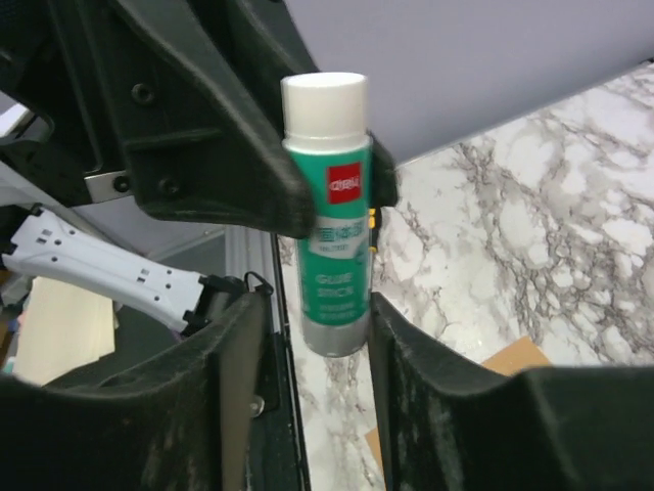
open gripper how much for the white cap seen at column 325, row 104 (millimeters)?
18 millimeters

the depth at the green-and-white glue stick seen at column 328, row 140 (millimeters)?
84 millimeters

Estimate the distance that separates the green-and-white glue stick seen at column 328, row 140 and the white cap seen at column 325, row 104. (Unit: millimeters)
7 millimeters

